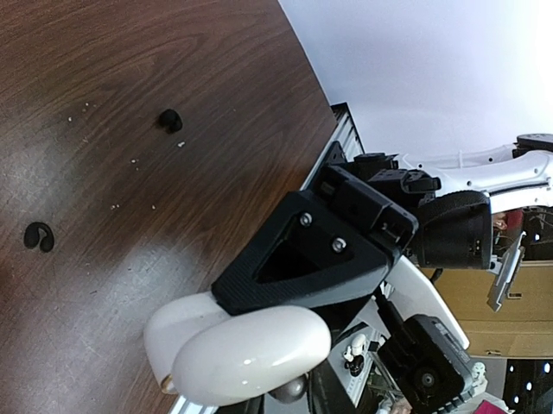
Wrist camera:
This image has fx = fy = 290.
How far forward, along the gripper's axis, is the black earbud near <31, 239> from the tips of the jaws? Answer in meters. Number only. 0.083
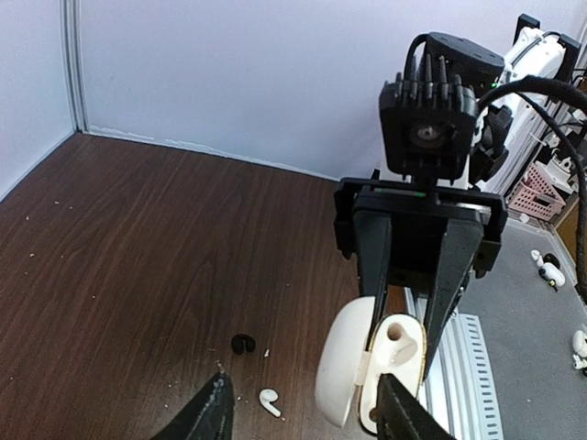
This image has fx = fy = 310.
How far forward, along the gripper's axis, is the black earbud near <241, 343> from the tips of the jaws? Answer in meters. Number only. 0.176
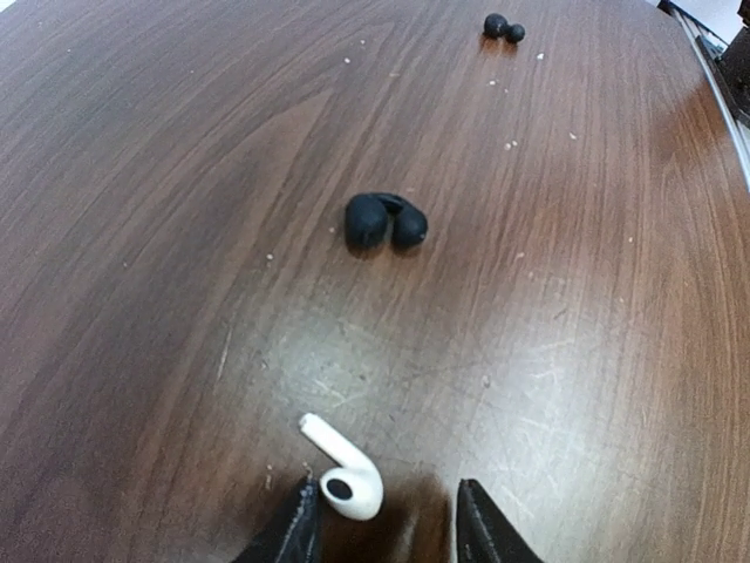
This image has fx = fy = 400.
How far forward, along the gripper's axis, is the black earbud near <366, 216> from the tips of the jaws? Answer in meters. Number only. 0.055
